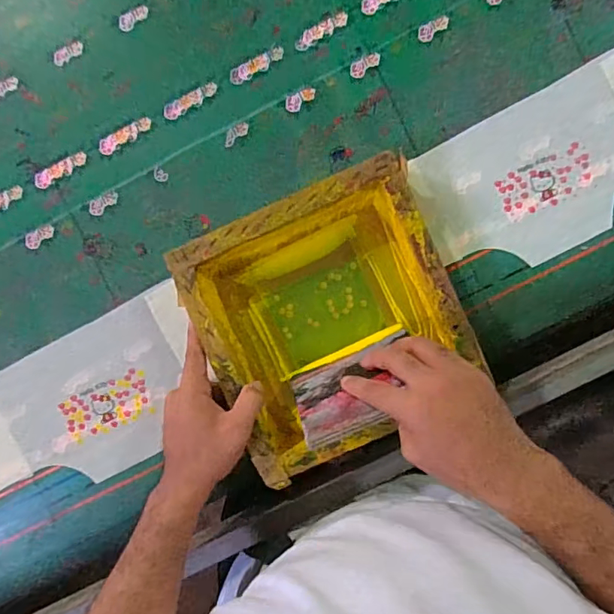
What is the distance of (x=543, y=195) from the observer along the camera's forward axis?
50.6cm

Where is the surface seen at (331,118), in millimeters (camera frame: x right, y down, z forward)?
(27, -194, 528)

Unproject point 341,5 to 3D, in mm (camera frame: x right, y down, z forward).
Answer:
(37, -306, 528)

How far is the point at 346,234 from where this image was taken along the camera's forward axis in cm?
51.8

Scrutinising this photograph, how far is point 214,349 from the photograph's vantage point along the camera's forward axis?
475mm

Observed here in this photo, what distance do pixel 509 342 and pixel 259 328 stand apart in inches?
10.21

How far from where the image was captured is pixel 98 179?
540mm

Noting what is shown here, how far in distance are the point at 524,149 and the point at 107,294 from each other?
1.510ft

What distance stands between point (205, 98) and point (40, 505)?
1.525 ft

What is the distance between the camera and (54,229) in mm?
545

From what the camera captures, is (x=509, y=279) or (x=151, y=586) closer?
(x=151, y=586)

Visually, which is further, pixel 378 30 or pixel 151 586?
pixel 378 30

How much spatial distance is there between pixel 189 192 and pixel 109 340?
0.178m

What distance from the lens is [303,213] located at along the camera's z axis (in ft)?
1.571

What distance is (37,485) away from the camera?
53.4 centimetres

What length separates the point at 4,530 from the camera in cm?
54.0

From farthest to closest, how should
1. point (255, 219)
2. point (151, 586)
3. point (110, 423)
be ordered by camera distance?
point (110, 423)
point (255, 219)
point (151, 586)

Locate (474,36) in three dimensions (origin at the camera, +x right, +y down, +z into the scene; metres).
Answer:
(0.172, -0.275, 0.520)

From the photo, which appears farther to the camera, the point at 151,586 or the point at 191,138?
the point at 191,138

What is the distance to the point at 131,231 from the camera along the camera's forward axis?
538 millimetres

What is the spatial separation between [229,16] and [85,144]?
20.1cm

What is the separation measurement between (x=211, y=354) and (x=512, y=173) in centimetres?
35.3

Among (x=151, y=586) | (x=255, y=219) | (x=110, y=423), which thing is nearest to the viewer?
(x=151, y=586)
